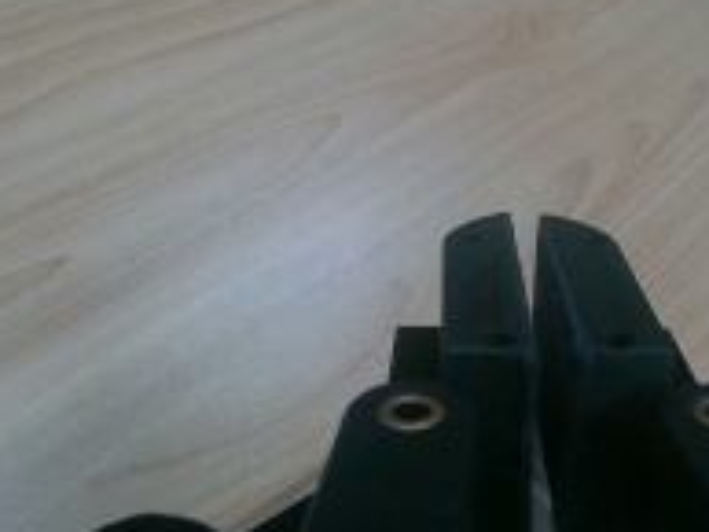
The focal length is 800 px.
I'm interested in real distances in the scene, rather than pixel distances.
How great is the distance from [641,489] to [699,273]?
0.722 ft

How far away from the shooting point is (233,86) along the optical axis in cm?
26.9

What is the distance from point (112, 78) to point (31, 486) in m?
0.128

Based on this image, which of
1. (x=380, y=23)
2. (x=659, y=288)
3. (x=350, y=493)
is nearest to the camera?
(x=350, y=493)

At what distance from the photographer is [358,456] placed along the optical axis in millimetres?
67

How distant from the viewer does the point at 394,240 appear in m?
0.250

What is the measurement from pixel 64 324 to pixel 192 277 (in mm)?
35

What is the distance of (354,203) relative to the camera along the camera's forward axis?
254mm

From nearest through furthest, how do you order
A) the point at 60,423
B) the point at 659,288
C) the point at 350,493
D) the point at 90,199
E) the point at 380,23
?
the point at 350,493
the point at 60,423
the point at 90,199
the point at 659,288
the point at 380,23

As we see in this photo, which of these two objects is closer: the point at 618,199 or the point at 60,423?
the point at 60,423

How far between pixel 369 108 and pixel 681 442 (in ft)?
0.740

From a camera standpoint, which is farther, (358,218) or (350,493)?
(358,218)

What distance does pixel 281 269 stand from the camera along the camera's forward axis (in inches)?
9.33

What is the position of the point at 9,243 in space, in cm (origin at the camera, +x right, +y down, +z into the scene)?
(-9.2, -0.6, 22.6)

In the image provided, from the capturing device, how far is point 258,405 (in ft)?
0.705

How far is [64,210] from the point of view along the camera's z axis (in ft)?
0.767

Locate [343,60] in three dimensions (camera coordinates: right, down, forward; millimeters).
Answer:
(-4, -74, 285)

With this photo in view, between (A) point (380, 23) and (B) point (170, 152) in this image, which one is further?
(A) point (380, 23)

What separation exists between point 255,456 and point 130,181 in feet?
0.297

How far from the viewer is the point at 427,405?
0.074 meters

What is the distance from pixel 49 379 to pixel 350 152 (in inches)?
4.47

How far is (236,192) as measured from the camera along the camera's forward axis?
0.247 m

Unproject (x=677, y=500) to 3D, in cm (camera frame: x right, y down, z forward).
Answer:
(2.6, 1.9, 6.2)
